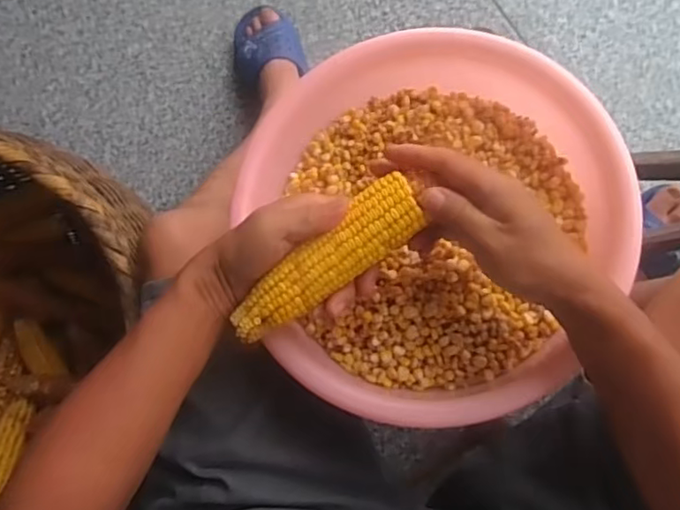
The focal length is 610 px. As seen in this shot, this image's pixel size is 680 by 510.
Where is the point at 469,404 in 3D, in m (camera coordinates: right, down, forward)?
(0.099, 0.115, 0.464)

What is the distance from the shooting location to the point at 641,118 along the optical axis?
915 millimetres

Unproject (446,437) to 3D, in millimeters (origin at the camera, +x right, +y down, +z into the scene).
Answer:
(156, 267, 888)

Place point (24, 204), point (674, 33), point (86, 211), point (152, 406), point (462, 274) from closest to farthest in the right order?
1. point (152, 406)
2. point (462, 274)
3. point (86, 211)
4. point (24, 204)
5. point (674, 33)

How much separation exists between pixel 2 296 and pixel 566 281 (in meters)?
0.713

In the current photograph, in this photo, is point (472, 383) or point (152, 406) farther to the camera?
point (472, 383)

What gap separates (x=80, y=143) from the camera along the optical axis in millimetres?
1011

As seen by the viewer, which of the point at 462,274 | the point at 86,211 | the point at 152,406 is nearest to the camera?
the point at 152,406

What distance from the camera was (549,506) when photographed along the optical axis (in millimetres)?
466

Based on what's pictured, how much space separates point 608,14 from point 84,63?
2.801 ft

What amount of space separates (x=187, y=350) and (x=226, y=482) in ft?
0.417

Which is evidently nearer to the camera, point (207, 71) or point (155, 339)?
point (155, 339)

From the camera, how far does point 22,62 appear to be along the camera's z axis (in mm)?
1036

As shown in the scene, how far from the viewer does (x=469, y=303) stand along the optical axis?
492mm

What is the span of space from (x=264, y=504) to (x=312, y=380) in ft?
0.369

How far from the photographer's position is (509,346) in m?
0.487

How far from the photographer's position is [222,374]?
530 millimetres

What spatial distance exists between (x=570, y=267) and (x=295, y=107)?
28.8cm

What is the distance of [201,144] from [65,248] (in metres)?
0.278

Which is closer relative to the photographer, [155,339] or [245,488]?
[155,339]

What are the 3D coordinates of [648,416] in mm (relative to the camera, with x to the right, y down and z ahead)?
(199, 104, 390)

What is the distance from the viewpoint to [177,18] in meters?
1.022

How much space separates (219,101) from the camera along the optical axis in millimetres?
995
